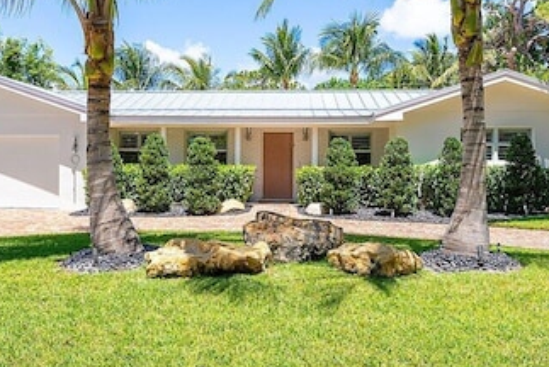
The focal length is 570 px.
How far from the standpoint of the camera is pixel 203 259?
24.0 feet

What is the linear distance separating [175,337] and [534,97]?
48.3ft

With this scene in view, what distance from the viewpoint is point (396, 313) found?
5.96 m

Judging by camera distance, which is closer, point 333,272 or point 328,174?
point 333,272

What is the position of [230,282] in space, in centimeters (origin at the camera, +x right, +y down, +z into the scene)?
(-54, 118, 694)

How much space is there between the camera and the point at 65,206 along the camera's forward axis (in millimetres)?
17519

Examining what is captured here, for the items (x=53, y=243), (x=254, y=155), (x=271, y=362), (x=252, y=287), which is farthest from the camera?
(x=254, y=155)

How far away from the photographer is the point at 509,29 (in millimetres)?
29340

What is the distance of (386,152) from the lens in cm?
1542

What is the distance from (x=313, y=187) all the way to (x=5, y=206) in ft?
31.9

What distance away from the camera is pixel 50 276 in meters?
7.44

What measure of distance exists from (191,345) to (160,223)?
9.16 metres

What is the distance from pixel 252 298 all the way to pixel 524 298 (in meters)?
3.01

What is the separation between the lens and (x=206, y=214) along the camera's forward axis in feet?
51.2

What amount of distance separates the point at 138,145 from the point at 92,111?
1086cm

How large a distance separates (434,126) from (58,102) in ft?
36.7

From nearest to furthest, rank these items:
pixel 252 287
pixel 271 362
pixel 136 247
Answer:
pixel 271 362 < pixel 252 287 < pixel 136 247

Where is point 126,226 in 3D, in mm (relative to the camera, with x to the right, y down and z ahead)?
(-2158, 623, 8278)

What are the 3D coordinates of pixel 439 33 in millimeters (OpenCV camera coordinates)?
(9795, -9013, 34218)

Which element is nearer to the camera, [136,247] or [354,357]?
[354,357]

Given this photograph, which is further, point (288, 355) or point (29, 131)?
point (29, 131)

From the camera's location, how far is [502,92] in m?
16.7

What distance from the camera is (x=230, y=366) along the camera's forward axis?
15.2 feet
